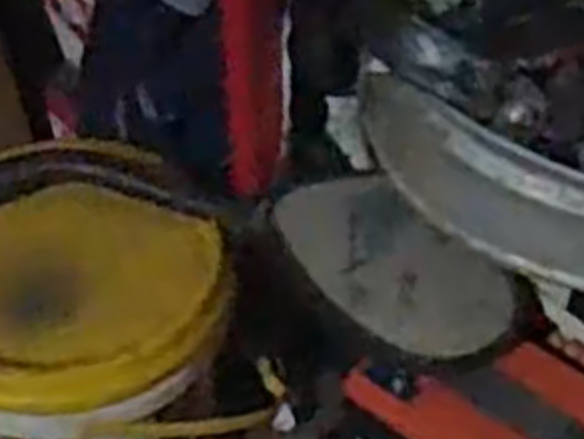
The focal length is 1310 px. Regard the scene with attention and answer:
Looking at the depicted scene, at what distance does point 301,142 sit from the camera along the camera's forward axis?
0.680 meters

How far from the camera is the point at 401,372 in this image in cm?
63.0

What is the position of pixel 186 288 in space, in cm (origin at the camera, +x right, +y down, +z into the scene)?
(-5.5, 3.6, 68.3)

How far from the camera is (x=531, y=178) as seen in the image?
1.785ft

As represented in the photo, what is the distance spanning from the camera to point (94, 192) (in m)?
0.719

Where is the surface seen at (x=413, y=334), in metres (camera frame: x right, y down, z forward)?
(0.059, 0.055, 0.628)

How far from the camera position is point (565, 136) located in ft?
1.824

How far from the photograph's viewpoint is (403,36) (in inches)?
21.73

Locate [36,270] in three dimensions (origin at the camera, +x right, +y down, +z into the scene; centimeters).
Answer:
(-13.4, 2.7, 69.2)

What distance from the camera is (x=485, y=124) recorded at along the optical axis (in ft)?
1.802

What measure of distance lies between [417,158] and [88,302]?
0.199m

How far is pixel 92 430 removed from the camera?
2.144ft

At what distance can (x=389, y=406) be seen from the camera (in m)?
0.631

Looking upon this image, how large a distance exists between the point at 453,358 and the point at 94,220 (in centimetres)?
21.4
